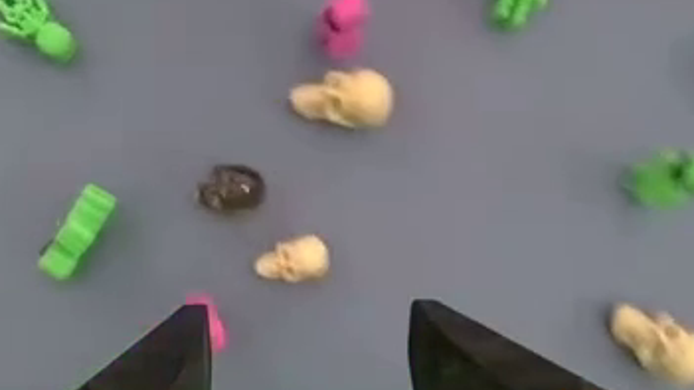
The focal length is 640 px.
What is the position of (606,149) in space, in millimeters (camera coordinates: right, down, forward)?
(96, -17, 263)

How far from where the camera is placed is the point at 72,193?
21.8cm

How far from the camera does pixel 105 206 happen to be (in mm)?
206

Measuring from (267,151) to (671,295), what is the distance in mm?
162

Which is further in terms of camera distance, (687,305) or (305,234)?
(687,305)

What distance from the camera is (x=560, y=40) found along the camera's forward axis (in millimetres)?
265

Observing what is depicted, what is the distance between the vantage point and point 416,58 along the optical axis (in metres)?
0.251

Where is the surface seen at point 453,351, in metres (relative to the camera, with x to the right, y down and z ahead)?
(0.014, 0.021, 0.089)

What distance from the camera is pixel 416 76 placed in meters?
0.250

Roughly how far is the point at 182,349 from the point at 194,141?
15.7 centimetres

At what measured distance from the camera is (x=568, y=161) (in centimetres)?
26.0

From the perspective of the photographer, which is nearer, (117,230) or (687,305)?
(117,230)

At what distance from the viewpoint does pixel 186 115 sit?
0.230 m

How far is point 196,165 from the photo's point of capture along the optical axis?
8.99 inches

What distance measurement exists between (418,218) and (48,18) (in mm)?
150

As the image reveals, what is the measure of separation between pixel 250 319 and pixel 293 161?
0.059 m

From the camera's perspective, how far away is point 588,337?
0.833ft

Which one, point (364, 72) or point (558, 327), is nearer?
point (364, 72)

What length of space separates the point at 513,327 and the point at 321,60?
0.398 feet

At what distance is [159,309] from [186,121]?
2.68 inches

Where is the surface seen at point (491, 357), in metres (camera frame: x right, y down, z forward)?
(0.018, 0.021, 0.086)
